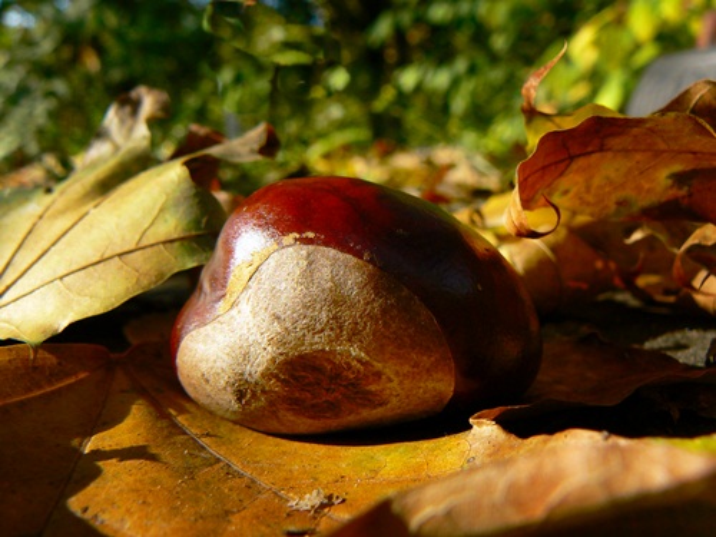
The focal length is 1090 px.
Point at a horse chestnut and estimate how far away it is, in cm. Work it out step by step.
Location: (350, 312)
Endpoints: (181, 312), (533, 312)
Size in pixels = 533 - 181 = 352 px
Real size ≈ 3.4 cm
Distance = focal length · real size / size in pixels = 1090 · 3.4 / 352 = 10.5 cm
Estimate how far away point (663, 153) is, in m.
0.115
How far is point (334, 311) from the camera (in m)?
0.103
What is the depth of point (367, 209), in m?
0.108
